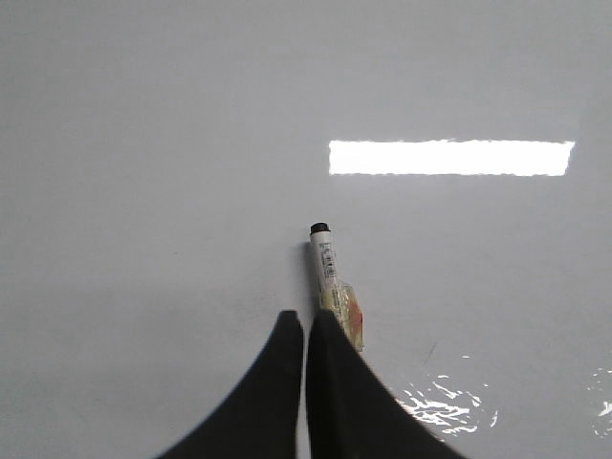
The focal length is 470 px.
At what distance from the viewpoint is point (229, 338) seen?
34.0cm

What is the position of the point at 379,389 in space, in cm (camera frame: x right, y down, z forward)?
(1.2, 3.0, 7.9)

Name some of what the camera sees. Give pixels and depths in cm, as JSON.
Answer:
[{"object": "board", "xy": [144, 143], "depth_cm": 38.4}, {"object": "white marker", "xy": [327, 269], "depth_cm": 33.2}]

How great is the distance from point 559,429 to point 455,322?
0.326 feet

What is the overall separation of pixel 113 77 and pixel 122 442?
0.282 meters

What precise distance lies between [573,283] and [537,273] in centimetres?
2.8

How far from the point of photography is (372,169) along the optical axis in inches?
15.23

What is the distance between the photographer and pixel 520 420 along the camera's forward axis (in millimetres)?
335

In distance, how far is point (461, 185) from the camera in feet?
1.269

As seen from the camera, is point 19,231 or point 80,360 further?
point 19,231

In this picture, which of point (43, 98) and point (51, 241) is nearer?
point (51, 241)

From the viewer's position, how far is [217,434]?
6.6 cm

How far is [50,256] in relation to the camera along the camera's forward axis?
0.351m

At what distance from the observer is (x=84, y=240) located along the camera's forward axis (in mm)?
356

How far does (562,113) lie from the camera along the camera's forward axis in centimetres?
41.3

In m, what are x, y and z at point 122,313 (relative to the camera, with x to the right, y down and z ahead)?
(-0.132, 0.074, 0.341)

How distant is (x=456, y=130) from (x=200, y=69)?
22.6 cm

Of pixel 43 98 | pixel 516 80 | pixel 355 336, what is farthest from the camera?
pixel 516 80
